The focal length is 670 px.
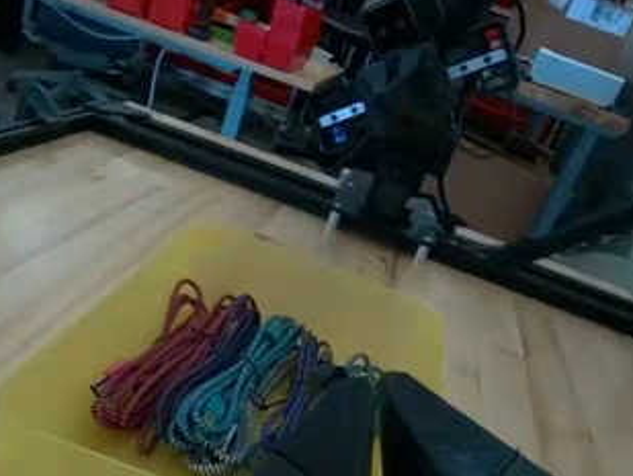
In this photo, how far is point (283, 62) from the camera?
2161mm

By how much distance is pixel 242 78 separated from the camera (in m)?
2.355

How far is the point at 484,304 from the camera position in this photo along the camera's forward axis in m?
0.703

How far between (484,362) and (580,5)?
228.6 cm

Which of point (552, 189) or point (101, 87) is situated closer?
point (552, 189)

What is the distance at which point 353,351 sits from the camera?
48.8cm

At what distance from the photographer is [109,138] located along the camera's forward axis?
0.794 metres

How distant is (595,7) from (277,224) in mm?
2216

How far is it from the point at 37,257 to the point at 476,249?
49.1cm

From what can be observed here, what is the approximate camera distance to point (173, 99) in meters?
4.334

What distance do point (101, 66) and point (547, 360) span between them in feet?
11.948

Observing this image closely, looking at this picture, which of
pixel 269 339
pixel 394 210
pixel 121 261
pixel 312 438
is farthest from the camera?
pixel 394 210

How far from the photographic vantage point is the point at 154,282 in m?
0.417

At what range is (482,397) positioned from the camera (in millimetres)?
519

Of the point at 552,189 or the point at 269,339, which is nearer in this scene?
the point at 269,339

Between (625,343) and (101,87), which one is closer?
(625,343)

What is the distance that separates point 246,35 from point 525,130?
3.666 ft

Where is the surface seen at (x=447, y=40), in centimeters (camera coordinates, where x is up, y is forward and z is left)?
(17.3, 60.1, -11.6)

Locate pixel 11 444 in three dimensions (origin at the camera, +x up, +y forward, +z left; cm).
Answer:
(-7.9, 24.9, 11.7)

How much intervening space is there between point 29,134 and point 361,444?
0.693 meters

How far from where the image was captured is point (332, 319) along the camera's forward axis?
48.5 cm

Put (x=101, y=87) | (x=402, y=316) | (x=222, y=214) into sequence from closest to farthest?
(x=402, y=316)
(x=222, y=214)
(x=101, y=87)

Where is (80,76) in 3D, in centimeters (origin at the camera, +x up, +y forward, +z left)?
(86.7, 370.1, 128.2)
